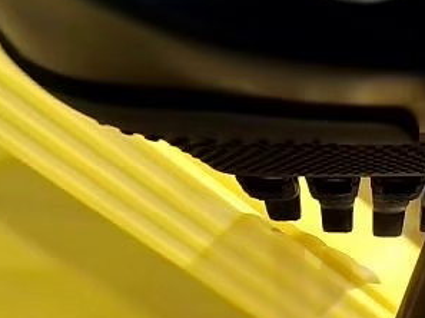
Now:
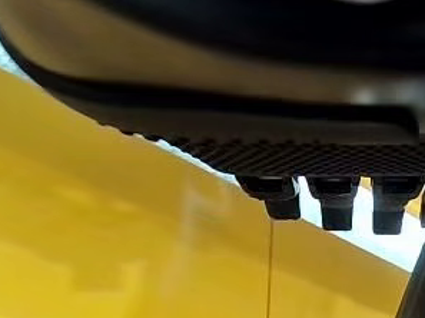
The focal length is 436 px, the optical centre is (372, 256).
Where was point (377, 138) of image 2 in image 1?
on the gripper
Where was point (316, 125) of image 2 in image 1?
on the gripper
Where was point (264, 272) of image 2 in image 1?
out of view
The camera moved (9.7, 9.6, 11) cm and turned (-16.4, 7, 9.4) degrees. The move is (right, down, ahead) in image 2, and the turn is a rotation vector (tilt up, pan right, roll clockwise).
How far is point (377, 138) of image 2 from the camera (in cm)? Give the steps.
Match in image 1: it moves with the camera, so can't triangulate
Depth by eye ≈ 6.5 cm
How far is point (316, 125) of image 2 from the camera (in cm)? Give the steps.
Match in image 1: it moves with the camera, so can't triangulate
Depth by eye ≈ 6.1 cm
